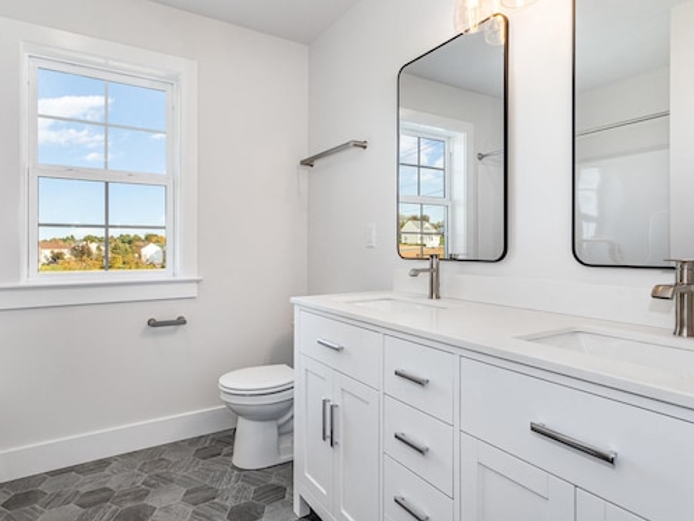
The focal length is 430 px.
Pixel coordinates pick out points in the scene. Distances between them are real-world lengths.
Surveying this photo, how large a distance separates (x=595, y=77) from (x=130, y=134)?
230cm

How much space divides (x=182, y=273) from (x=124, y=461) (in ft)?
3.36

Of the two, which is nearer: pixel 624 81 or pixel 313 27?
pixel 624 81

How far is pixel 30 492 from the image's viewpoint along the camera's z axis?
1970mm

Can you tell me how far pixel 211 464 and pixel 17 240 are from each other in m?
1.46

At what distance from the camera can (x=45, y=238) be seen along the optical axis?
7.29ft

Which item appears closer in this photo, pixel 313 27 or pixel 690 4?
pixel 690 4

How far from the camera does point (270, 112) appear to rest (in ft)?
9.09

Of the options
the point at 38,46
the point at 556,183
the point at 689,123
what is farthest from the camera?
the point at 38,46

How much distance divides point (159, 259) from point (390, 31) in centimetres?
179

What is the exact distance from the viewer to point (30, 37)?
207 centimetres

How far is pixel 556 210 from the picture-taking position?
4.65 ft

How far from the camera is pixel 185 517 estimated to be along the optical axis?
178cm

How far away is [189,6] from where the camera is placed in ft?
7.89

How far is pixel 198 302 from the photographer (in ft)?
8.40

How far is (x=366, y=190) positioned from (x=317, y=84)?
3.16 feet

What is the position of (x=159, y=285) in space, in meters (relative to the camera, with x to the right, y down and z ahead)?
(-1.07, 0.14, 2.44)

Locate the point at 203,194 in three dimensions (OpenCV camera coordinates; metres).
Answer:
(-0.86, -0.39, 2.55)

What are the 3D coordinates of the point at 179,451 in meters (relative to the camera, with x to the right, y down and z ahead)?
(-0.92, 1.04, 2.37)

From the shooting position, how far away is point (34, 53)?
212cm

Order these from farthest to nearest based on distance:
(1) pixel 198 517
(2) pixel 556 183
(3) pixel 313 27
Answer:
(3) pixel 313 27 > (1) pixel 198 517 > (2) pixel 556 183

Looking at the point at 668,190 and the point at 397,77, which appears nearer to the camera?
the point at 668,190

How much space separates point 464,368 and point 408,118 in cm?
134
